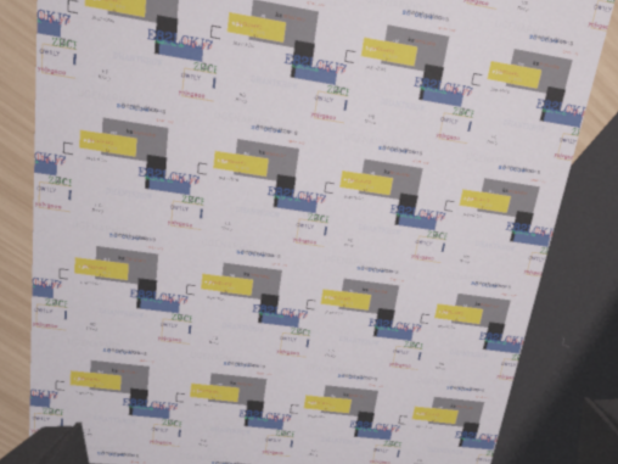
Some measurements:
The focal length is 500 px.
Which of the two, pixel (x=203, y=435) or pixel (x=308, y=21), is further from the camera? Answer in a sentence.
My answer is pixel (x=203, y=435).
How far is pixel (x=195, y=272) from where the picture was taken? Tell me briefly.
208 mm or so.
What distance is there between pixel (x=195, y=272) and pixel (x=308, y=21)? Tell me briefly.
Somewhere around 107 mm.
